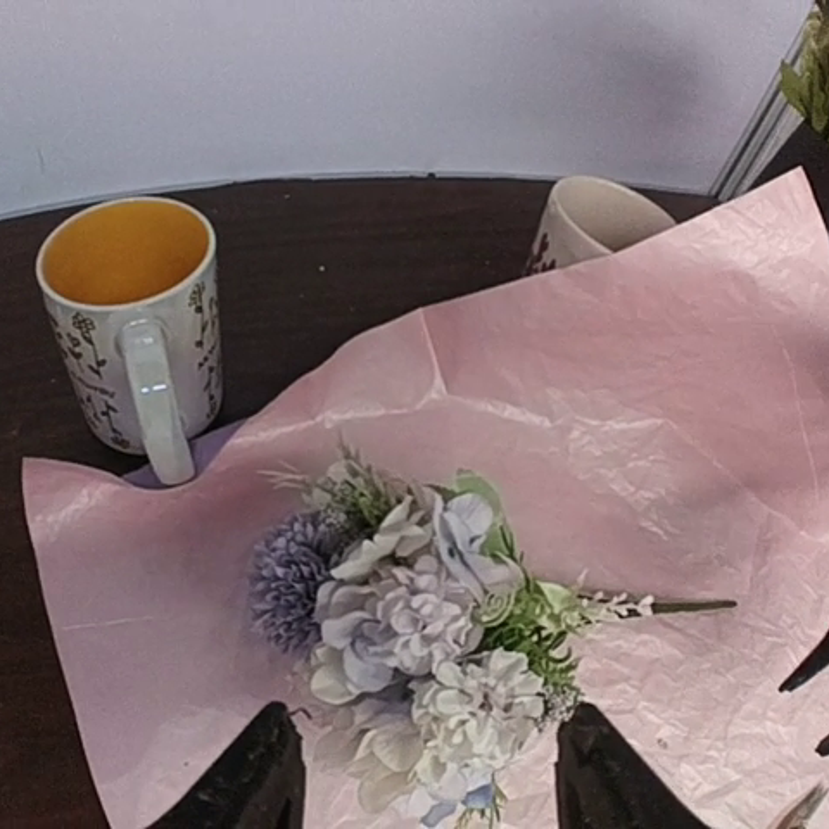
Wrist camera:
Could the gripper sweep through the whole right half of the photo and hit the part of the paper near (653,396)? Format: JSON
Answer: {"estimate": "yes"}
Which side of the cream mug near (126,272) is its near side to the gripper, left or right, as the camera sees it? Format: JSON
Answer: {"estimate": "right"}
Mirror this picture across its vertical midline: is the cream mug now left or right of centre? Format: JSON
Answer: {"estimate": "right"}
